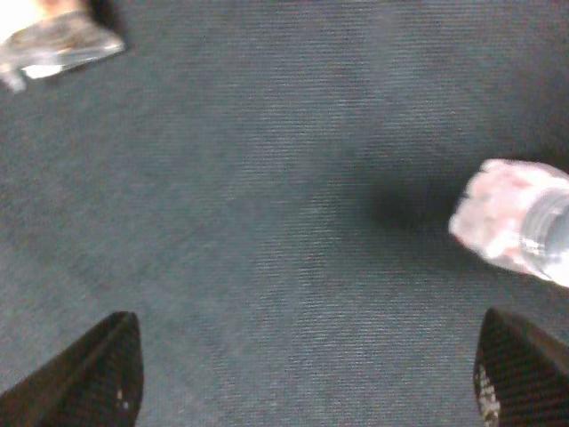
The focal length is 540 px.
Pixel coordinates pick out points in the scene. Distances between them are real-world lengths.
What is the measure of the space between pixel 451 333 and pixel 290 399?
8.4cm

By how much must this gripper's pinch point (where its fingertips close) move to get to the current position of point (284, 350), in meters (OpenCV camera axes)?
(-0.006, 0.034, 0.138)

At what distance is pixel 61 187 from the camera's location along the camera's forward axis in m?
0.251

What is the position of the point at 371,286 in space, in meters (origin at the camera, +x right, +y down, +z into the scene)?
(0.039, 0.033, 0.257)

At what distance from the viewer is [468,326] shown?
0.260 metres

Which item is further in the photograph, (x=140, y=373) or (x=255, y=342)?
(x=255, y=342)

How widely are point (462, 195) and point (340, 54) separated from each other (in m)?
0.085

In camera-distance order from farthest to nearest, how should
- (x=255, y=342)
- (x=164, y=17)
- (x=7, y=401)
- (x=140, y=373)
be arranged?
(x=255, y=342) > (x=164, y=17) > (x=140, y=373) > (x=7, y=401)

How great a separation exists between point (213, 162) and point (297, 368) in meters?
0.107

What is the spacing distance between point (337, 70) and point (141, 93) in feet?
0.291

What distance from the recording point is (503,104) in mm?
244

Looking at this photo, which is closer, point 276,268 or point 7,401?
point 7,401

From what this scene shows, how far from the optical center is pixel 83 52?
0.239 m

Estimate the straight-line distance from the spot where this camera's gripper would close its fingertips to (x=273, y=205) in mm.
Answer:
133

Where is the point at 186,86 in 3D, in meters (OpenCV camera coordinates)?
(-0.047, -0.059, 0.244)

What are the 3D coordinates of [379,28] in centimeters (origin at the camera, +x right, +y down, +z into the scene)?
(4.0, -8.3, 24.0)

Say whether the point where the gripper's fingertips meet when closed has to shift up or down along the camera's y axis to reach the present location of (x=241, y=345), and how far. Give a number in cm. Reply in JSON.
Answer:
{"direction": "down", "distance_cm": 3.2}

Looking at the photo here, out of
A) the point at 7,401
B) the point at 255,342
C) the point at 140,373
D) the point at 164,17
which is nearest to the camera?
the point at 7,401

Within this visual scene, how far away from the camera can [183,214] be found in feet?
0.829

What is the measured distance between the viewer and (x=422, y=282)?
0.257m

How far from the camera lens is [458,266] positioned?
25.5 cm

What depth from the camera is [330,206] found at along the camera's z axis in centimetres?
25.2

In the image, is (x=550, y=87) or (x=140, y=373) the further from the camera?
(x=550, y=87)

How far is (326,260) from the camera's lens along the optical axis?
25.5 centimetres

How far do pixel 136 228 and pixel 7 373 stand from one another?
97 mm

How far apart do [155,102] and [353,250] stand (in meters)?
0.114

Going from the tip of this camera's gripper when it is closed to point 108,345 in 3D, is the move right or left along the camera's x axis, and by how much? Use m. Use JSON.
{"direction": "left", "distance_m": 0.038}
